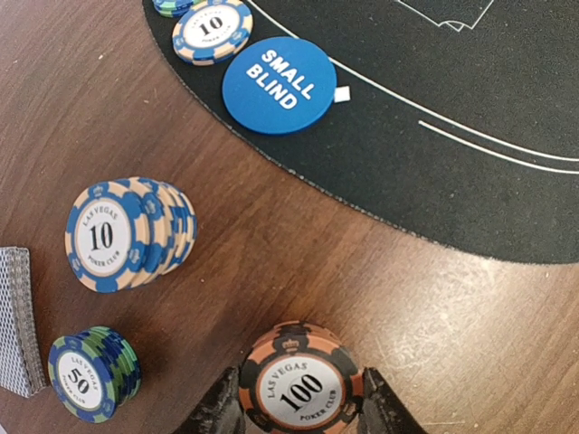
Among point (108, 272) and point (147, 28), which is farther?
point (147, 28)

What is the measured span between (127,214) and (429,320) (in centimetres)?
12.2

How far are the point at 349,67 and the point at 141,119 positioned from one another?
10.0cm

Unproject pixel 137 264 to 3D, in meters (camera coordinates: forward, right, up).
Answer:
(0.091, -0.053, -0.013)

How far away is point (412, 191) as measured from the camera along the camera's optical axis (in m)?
0.115

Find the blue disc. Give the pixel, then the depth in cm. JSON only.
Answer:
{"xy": [279, 84], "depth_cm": 11.8}

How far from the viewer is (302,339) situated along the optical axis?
0.085 meters

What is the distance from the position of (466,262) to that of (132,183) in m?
0.134

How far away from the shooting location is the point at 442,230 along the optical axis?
0.113m

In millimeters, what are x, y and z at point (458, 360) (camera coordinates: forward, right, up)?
(111, 69, -58)

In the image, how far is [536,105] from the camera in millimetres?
114

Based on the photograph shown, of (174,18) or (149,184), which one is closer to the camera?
(149,184)

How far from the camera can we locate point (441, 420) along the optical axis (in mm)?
109

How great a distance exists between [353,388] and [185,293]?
77 millimetres

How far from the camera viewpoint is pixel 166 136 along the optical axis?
0.126 m

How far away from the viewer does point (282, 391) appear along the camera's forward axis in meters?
0.083

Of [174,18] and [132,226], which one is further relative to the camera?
[174,18]

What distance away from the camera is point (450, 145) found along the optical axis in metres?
0.115
